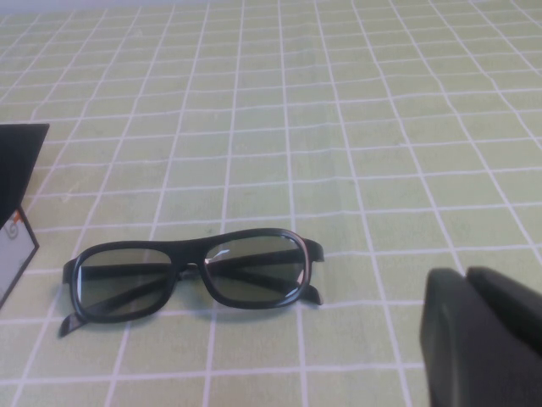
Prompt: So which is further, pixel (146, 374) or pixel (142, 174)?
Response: Pixel (142, 174) is the farther one.

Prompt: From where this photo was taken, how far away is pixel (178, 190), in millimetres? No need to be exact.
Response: About 398 millimeters from the camera.

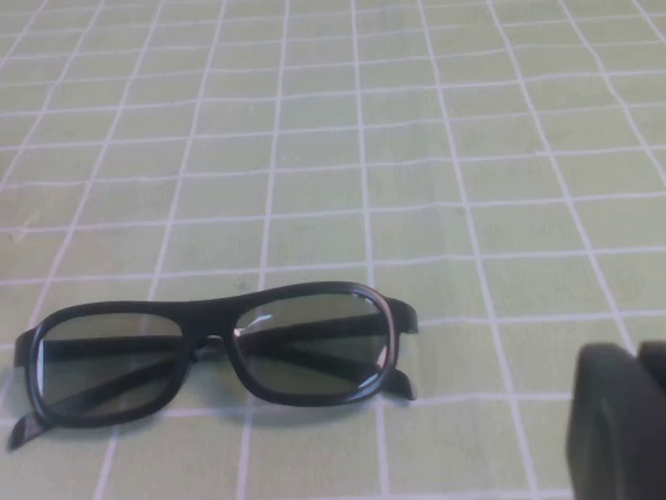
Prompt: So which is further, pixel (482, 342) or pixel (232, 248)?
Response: Pixel (232, 248) is the farther one.

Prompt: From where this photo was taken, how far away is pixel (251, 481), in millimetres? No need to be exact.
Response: About 276 millimeters from the camera.

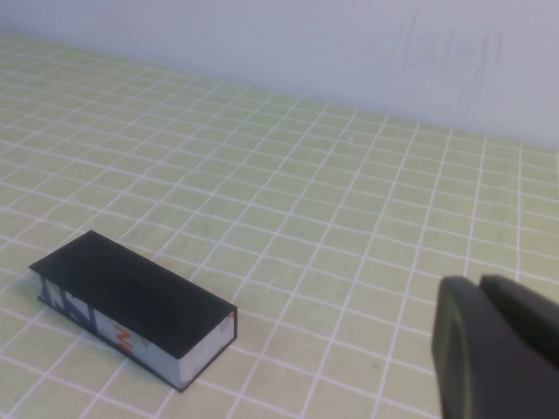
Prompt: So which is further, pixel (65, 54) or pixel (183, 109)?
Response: Pixel (65, 54) is the farther one.

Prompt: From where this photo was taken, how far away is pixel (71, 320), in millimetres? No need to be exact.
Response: About 468 millimeters from the camera.

